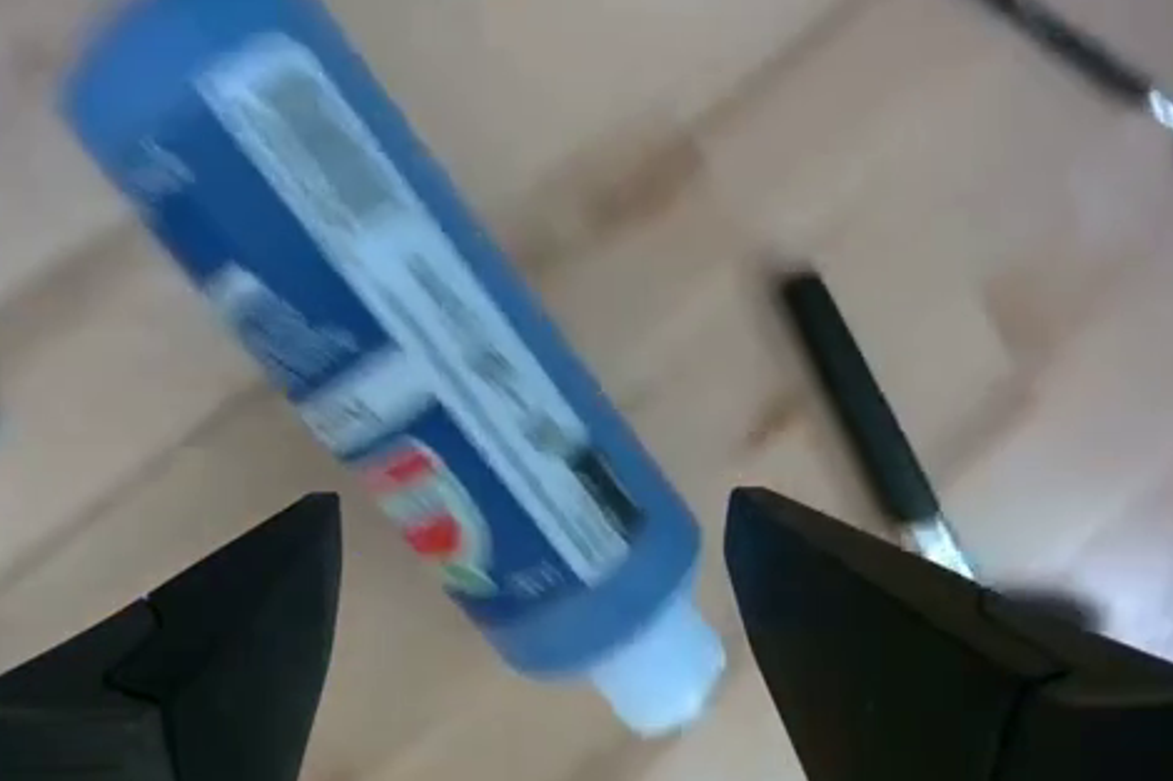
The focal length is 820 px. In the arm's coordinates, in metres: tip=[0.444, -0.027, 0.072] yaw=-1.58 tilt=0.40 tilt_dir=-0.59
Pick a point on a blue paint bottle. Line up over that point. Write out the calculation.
Blue paint bottle: at (235, 118)
Spot straight below the gripper: (498, 504)
Gap right in the image ≈ -0.042 m
Gap up in the image ≈ 0.062 m
Image right, in the arm's axes = (cos(yaw), sin(yaw)) = (cos(-1.58), sin(-1.58)) = (-0.009, -1.000)
Image up, in the arm's axes = (-sin(yaw), cos(yaw)) = (1.000, -0.009)
Move = gap right * image right + gap up * image up = -0.042 * (-0.009, -1.000) + 0.062 * (1.000, -0.009) = (0.062, 0.041) m
New position = tip + move = (0.444, -0.027) + (0.062, 0.041) = (0.506, 0.014) m
Distance to move = sqrt(0.062^2 + 0.041^2) = 0.074 m
Lined up to begin with (within 0.02 m)? 0.074 >= 0.02, so no
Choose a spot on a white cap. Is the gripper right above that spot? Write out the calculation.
White cap: at (657, 677)
Spot straight below the gripper: (498, 504)
Gap right in the image ≈ 0.035 m
Gap up in the image ≈ -0.038 m
Image right, in the arm's axes = (cos(yaw), sin(yaw)) = (cos(-1.58), sin(-1.58)) = (-0.009, -1.000)
Image up, in the arm's axes = (-sin(yaw), cos(yaw)) = (1.000, -0.009)
Move = gap right * image right + gap up * image up = 0.035 * (-0.009, -1.000) + (-0.038) * (1.000, -0.009) = (-0.038, -0.035) m
New position = tip + move = (0.444, -0.027) + (-0.038, -0.035) = (0.406, -0.062) m
Distance to move = sqrt((-0.038)^2 + (-0.035)^2) = 0.052 m
Lined up (within 0.02 m)? 0.052 >= 0.02, so no
